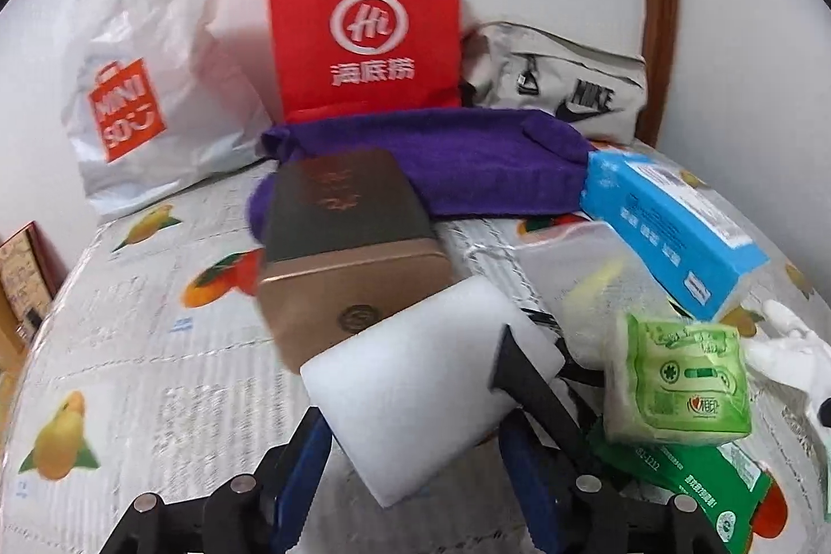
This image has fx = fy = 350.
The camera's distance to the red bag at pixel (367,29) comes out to 29.6 centimetres.
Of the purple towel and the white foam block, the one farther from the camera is the purple towel.
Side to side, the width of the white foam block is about 4.9 centimetres.
